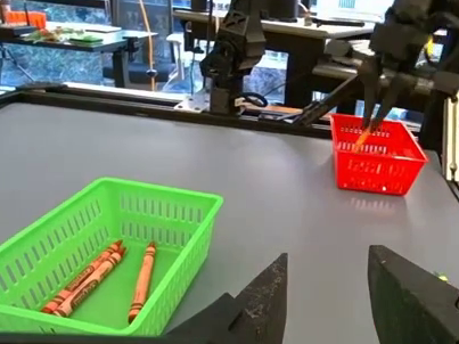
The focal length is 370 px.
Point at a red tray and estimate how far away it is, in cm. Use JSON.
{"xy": [379, 161], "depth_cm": 43.9}
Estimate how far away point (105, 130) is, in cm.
56.1
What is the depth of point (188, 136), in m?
0.577
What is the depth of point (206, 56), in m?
0.603
